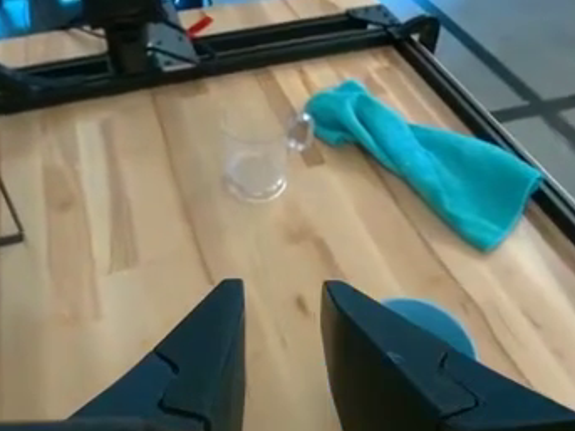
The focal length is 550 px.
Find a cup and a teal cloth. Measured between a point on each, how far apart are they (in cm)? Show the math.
Cup: pixel (259, 183), depth: about 57.6 cm
Teal cloth: pixel (471, 180), depth: about 57.1 cm
Offset across the image: about 22.3 cm
Depth offset = 57.6 - 57.1 = 0.5 cm
Distance = sqrt(offset across the image^2 + depth offset^2) = sqrt(22.3^2 + 0.5^2) = 22.3 cm
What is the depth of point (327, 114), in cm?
63.5
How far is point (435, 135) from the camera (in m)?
0.615
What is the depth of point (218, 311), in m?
0.089
